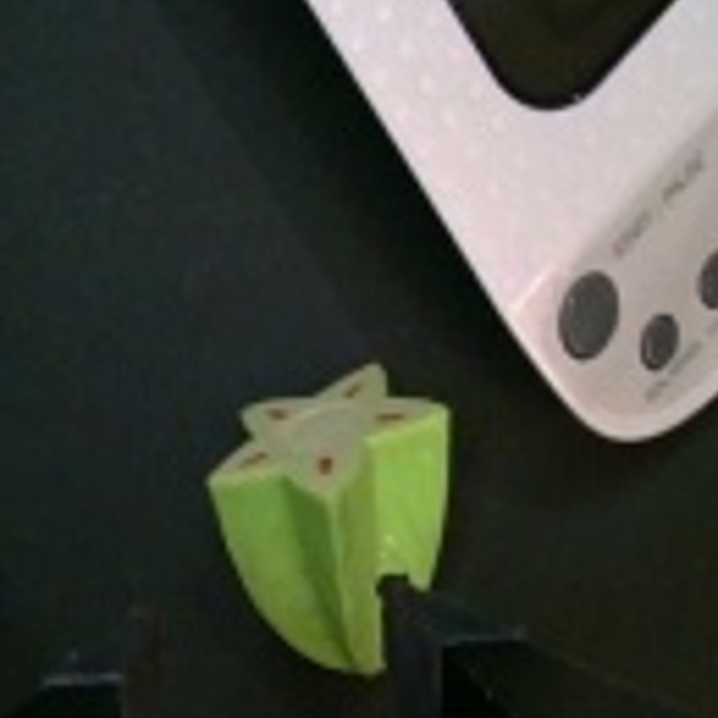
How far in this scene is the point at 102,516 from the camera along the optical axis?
0.606 ft

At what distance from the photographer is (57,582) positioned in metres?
0.184

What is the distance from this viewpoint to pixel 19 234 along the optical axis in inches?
7.23

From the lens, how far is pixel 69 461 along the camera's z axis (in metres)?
0.184

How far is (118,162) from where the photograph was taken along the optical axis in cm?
18.6

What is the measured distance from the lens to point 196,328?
0.186 metres

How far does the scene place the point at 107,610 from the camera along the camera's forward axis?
7.26 inches

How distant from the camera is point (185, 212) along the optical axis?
0.187 meters

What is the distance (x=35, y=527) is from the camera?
183 mm

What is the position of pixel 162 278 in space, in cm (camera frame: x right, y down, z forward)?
(-4.2, -1.3, 18.6)
